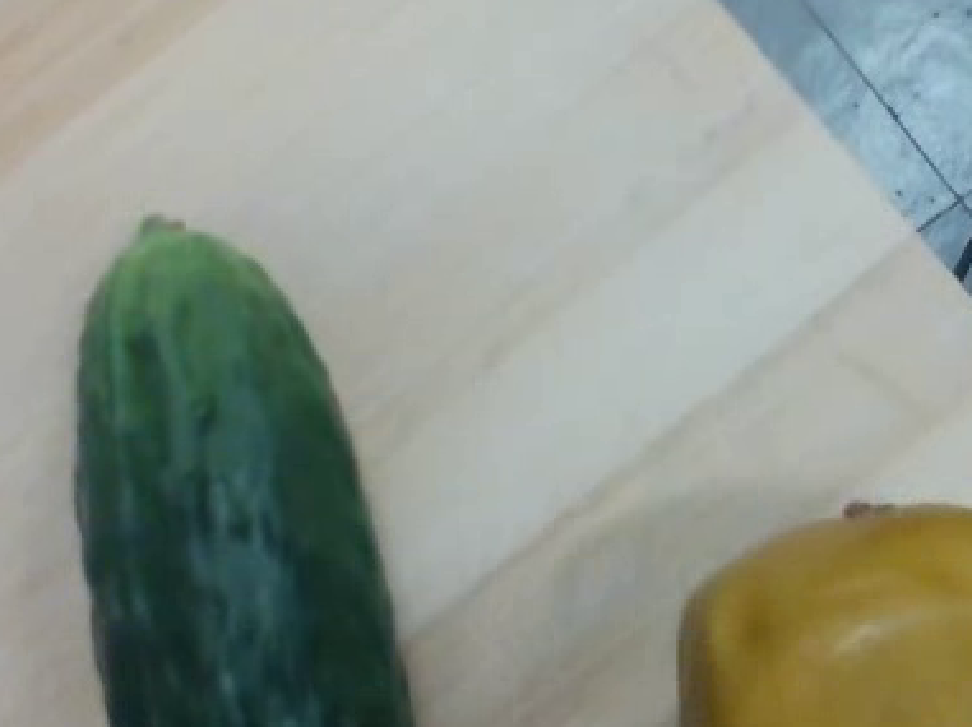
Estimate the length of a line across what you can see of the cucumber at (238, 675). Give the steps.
Physical size ≈ 3.6 cm
Edges: (104, 699), (396, 649)
Size in pixels = √((396 - 104)² + (699 - 649)²) = 296 px
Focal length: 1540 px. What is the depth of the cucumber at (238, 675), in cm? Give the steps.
Distance from the camera = focal length · physical size / size in pixels = 1540 · 3.6 / 296 = 18.7 cm
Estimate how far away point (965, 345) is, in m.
0.225
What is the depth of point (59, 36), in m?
0.237
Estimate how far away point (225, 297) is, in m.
0.202
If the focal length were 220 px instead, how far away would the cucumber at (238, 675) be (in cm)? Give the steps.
Distance from the camera = focal length · physical size / size in pixels = 220 · 3.6 / 296 = 2.7 cm
